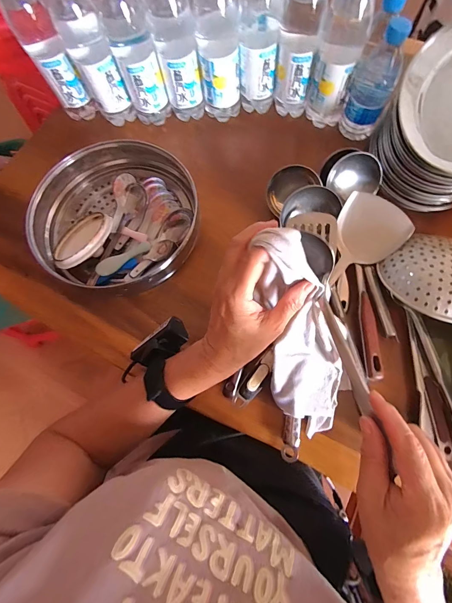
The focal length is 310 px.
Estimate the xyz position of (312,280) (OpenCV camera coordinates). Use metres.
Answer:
(0.084, -0.022, 0.292)

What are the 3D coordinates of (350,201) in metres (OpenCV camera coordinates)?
(0.186, -0.151, 0.439)

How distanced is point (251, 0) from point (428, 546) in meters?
0.63

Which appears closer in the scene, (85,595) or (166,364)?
(85,595)

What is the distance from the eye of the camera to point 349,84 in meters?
0.46

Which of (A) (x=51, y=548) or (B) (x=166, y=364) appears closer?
(A) (x=51, y=548)

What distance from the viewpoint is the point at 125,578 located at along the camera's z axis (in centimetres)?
20.8

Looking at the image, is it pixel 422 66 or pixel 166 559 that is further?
pixel 422 66

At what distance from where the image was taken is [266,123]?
0.58 meters

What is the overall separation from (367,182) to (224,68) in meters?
0.29

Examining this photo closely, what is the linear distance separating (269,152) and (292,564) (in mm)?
638

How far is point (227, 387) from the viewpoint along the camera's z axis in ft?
1.40

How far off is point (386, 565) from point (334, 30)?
0.59 m

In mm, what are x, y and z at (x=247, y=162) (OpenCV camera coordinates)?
(47, -302, 633)

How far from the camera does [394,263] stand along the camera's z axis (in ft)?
1.36

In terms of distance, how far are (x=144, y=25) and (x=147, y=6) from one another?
24 millimetres

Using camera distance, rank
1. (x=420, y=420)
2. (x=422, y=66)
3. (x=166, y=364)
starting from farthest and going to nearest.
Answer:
1. (x=422, y=66)
2. (x=420, y=420)
3. (x=166, y=364)

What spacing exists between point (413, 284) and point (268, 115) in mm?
419

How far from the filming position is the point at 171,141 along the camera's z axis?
58.3 centimetres

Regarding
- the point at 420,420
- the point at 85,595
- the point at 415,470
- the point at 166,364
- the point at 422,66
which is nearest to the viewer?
the point at 85,595

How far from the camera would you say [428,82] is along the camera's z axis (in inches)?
17.79

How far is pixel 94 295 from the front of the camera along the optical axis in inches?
18.33

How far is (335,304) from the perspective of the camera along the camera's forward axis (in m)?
0.44
